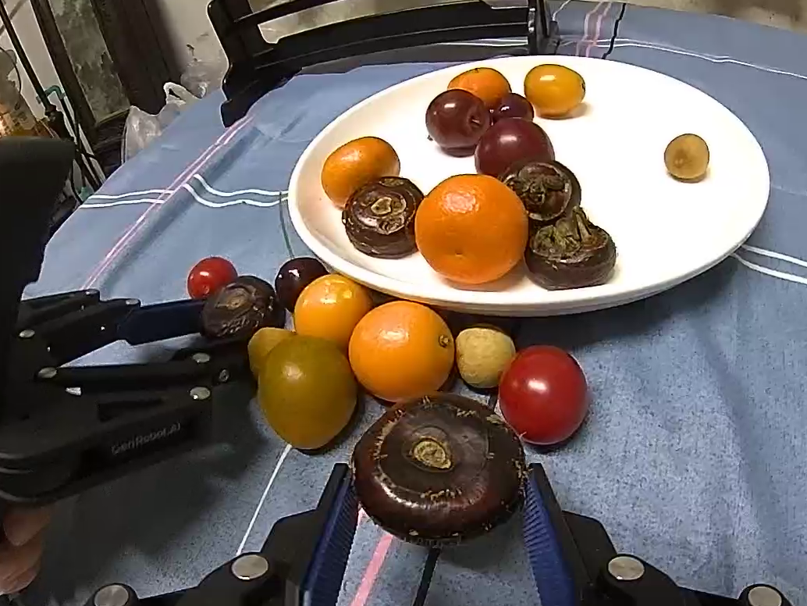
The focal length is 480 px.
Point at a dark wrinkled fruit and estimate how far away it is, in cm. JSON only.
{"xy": [439, 466], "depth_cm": 10.9}
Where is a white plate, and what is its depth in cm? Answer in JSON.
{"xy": [673, 230], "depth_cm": 20.3}
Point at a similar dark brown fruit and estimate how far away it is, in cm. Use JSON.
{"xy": [569, 251], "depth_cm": 17.7}
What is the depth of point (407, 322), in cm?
16.3
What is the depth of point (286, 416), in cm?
16.5
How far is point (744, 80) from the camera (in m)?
0.306
